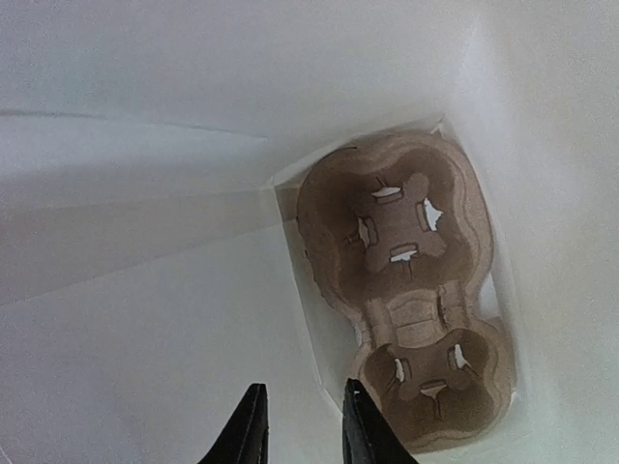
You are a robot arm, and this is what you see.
[request] The spot at pixel <356, 442> is how far from the camera? Round it. Tell me briefly.
[reply] About 7 cm.
[request] Along the viewing direction, how far away is the spot at pixel <368, 413>? Round it. Tell me briefly.
[reply] It's about 7 cm away.
